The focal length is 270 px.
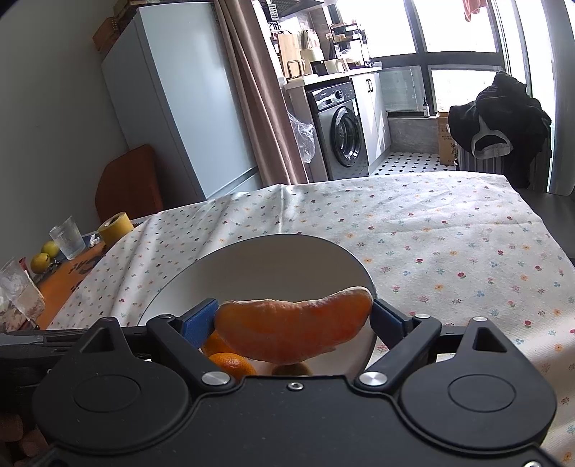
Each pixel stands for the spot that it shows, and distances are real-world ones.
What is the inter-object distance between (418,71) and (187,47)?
217.7 cm

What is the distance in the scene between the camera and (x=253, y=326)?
0.113 m

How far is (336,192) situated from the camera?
40.6 cm

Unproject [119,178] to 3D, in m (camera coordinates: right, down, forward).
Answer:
(-0.805, -0.267, 1.015)

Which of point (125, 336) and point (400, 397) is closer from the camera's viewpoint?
point (400, 397)

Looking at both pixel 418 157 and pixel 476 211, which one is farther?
pixel 418 157

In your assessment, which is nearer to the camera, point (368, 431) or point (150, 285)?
point (368, 431)

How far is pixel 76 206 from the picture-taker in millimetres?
973

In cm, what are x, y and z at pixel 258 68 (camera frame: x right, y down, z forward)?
(-16.5, -75.7, 102.2)

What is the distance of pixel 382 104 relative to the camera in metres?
2.260

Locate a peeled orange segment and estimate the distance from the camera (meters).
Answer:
[293, 329], 0.112 meters

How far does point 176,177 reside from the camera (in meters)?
1.008

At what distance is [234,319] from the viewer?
115 millimetres

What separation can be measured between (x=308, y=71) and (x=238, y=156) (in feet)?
3.561

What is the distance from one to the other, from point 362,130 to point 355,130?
0.121m

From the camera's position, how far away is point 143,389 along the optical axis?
4.7cm

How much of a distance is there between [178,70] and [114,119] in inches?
21.41

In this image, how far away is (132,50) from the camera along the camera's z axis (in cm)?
71.1
